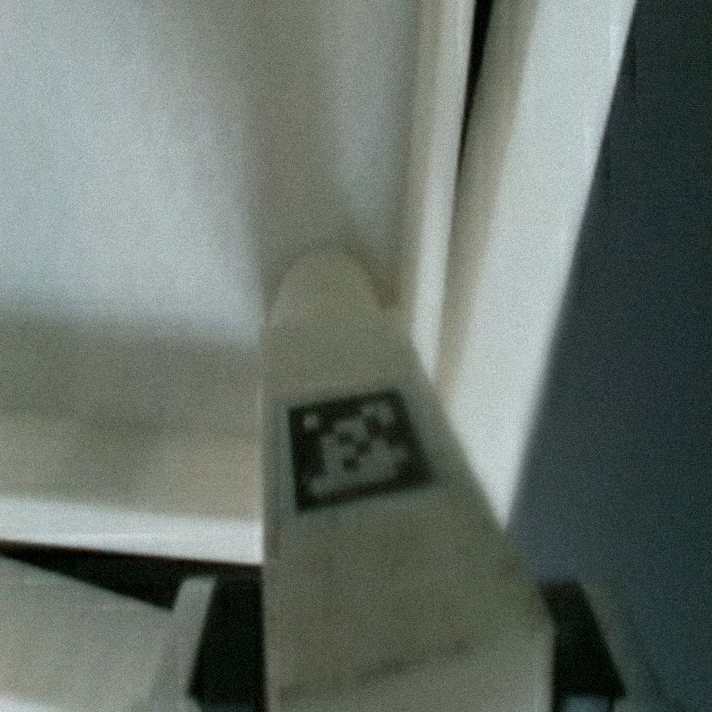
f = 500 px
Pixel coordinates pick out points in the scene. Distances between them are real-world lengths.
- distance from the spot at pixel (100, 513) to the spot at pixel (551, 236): 4.5 in.
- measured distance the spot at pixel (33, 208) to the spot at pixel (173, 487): 2.0 in.
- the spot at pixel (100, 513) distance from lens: 4.9 in.
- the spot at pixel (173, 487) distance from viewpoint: 5.1 in.
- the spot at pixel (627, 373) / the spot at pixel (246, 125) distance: 4.7 in.
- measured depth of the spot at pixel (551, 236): 4.4 in.
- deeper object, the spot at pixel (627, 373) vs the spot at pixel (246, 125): The spot at pixel (627, 373).
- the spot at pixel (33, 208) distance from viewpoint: 4.8 in.
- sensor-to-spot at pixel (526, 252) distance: 4.4 in.
